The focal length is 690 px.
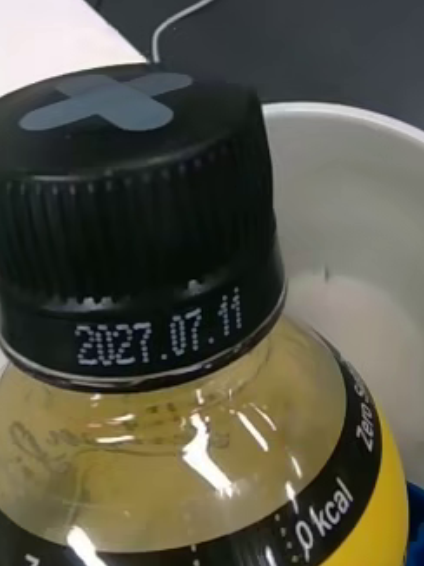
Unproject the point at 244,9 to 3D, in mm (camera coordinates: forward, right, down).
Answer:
(1389, 66, -566)

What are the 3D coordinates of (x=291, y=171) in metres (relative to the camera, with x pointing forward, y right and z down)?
(0.331, 0.038, -0.055)

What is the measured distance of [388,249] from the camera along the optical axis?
16.10 inches

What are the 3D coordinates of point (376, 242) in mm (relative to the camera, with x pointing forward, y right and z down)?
(412, 98, -25)

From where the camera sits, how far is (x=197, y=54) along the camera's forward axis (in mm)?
1395

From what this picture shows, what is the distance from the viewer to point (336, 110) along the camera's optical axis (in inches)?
10.90

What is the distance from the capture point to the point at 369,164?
305mm

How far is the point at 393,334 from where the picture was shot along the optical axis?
1.564 ft

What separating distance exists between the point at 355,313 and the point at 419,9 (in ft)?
3.376

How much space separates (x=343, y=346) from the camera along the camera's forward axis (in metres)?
0.484

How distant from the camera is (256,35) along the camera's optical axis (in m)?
1.370

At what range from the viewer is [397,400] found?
1.542 feet

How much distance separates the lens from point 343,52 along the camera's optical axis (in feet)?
4.330
